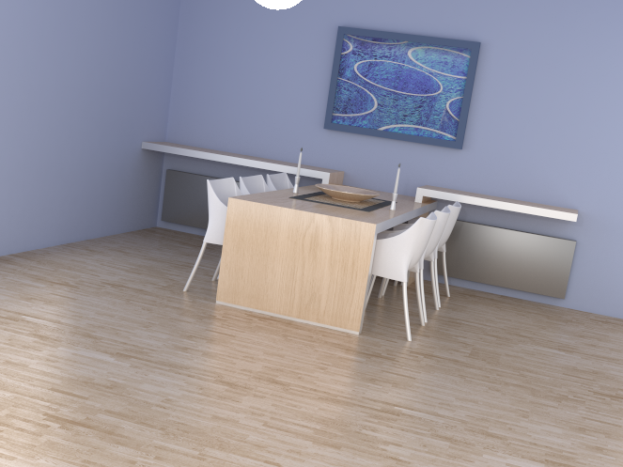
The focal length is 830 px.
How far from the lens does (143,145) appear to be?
771 centimetres

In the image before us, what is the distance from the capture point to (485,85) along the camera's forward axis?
718cm

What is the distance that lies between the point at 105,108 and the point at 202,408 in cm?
402

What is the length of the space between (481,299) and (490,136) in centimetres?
140

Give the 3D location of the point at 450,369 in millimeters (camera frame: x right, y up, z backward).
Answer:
(807, -791, -4810)

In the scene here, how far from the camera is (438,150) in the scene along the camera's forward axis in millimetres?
7351

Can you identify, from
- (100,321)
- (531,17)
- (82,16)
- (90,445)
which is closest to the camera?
(90,445)

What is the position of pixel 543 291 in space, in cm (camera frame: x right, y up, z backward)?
(198, -50, -711)

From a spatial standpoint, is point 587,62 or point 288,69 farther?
point 288,69

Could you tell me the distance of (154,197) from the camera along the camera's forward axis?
812 centimetres

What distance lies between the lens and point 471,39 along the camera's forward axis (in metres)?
7.17

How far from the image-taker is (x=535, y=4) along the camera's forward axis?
22.9 ft

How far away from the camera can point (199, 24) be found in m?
7.91

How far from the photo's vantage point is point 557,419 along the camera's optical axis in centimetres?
421

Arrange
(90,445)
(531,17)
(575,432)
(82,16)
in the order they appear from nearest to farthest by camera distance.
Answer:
(90,445)
(575,432)
(82,16)
(531,17)

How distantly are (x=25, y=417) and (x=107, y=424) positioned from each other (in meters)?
0.32

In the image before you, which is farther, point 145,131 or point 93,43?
point 145,131

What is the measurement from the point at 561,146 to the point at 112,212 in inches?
154

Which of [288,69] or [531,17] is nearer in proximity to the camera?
[531,17]

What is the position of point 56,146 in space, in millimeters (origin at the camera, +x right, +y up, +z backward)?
(-1968, 674, -6462)

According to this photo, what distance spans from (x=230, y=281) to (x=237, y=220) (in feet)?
1.35

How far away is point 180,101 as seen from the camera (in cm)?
805

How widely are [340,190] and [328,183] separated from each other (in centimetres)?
72
